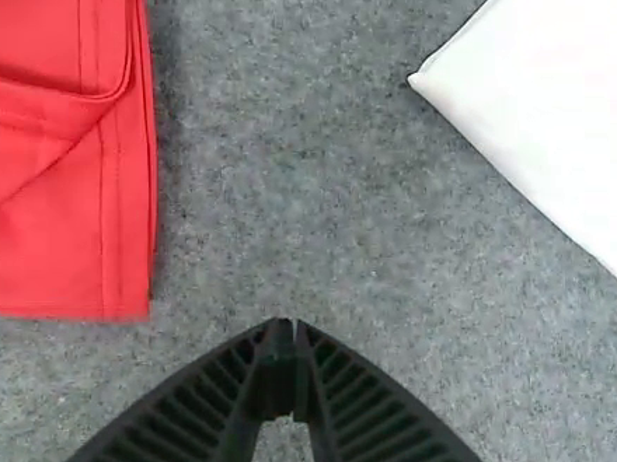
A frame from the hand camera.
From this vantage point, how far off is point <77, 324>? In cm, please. Point <77, 324> sits about 25.4 cm away.
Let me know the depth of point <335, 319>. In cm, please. I'd estimate 26.8 cm.
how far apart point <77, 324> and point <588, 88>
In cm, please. Around 23.1 cm, point to point.
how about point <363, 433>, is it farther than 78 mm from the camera yes
